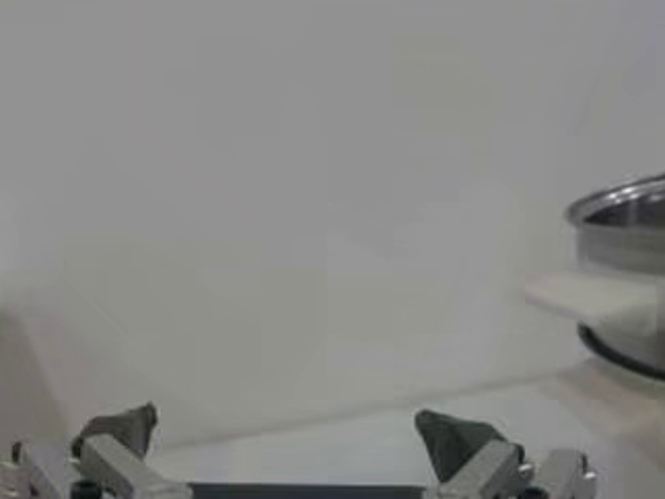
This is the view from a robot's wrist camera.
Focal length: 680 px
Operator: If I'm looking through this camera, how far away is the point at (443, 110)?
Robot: 0.701 m
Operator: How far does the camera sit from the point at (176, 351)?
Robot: 0.722 m
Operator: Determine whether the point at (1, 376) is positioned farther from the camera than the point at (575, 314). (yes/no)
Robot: yes
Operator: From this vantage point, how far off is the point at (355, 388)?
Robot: 0.737 m
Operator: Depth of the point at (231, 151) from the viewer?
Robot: 0.694 m
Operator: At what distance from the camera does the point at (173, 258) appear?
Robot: 0.706 m
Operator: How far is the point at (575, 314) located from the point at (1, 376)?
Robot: 0.623 m
